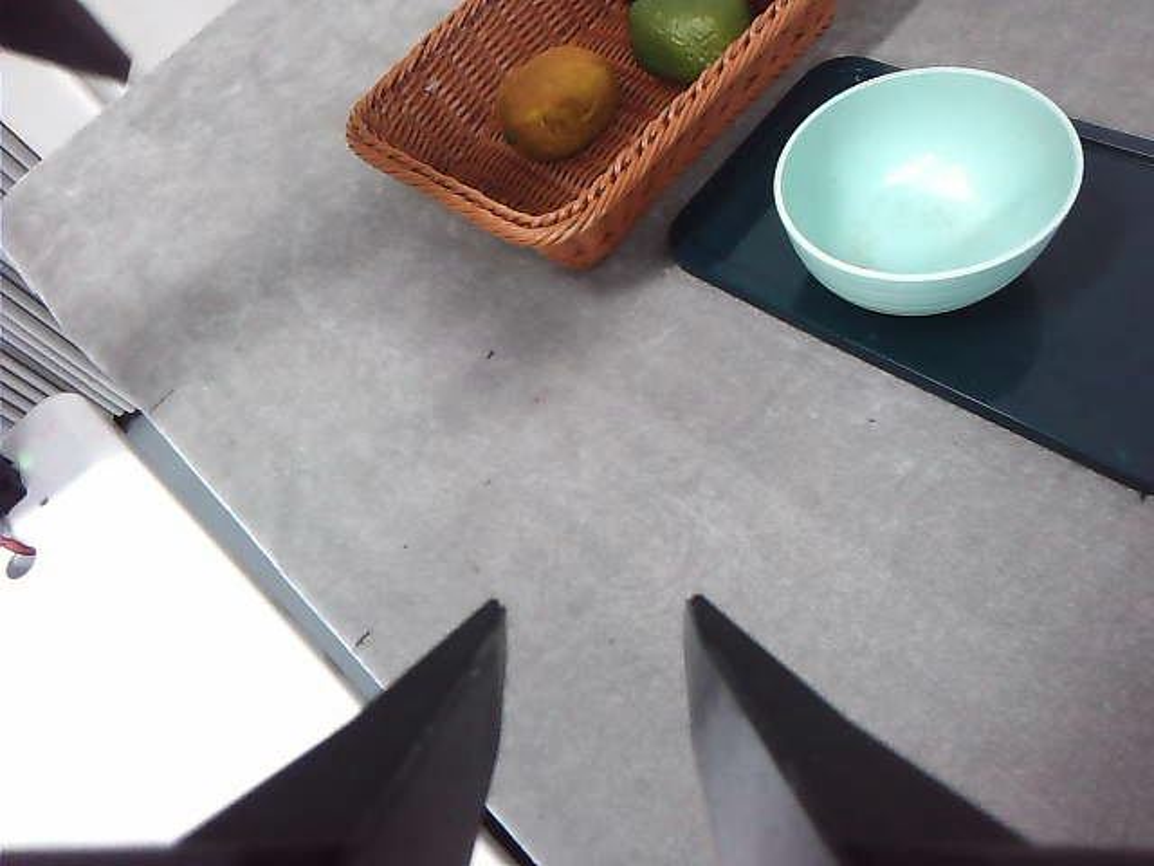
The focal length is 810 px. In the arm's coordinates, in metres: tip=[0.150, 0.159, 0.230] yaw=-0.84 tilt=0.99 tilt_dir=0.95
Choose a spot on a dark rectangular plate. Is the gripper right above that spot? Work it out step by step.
Dark rectangular plate: at (1052, 359)
Going straight down, the gripper lands at: (778, 827)
Gap right in the image ≈ 0.134 m
Gap up in the image ≈ 0.172 m
Image right, in the arm's axes = (cos(yaw), sin(yaw)) = (cos(-0.84), sin(-0.84)) = (0.667, -0.745)
Image up, in the arm's axes = (-sin(yaw), cos(yaw)) = (0.745, 0.667)
Move = gap right * image right + gap up * image up = 0.134 * (0.667, -0.745) + 0.172 * (0.745, 0.667) = (0.218, 0.015) m
Target = tip + move = (0.150, 0.159) + (0.218, 0.015) = (0.368, 0.174) m
Length of the move = sqrt(0.218^2 + 0.015^2) = 0.219 m
Lined up (within 0.02 m)? 0.219 >= 0.02, so no
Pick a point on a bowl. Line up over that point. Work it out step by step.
Bowl: at (924, 188)
Going straight down, the gripper lands at: (778, 827)
Gap right in the image ≈ 0.105 m
Gap up in the image ≈ 0.273 m
Image right, in the arm's axes = (cos(yaw), sin(yaw)) = (cos(-0.84), sin(-0.84)) = (0.667, -0.745)
Image up, in the arm's axes = (-sin(yaw), cos(yaw)) = (0.745, 0.667)
Move = gap right * image right + gap up * image up = 0.105 * (0.667, -0.745) + 0.273 * (0.745, 0.667) = (0.273, 0.104) m
Target = tip + move = (0.150, 0.159) + (0.273, 0.104) = (0.423, 0.263) m
Length of the move = sqrt(0.273^2 + 0.104^2) = 0.292 m
Lined up to begin with (within 0.02 m)? 0.292 >= 0.02, so no
